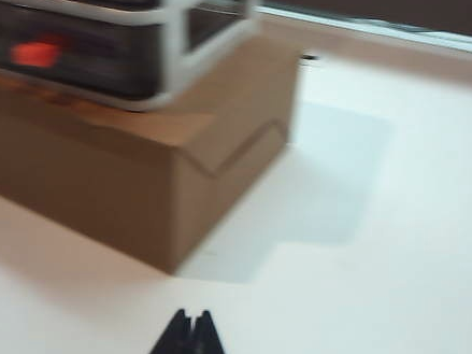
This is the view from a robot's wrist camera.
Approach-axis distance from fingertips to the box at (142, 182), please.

Close to 0.151 m.

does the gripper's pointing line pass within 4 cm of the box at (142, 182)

No.

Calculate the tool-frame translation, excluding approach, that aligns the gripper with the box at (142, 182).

Go 0.047 m to the left and 0.076 m down.

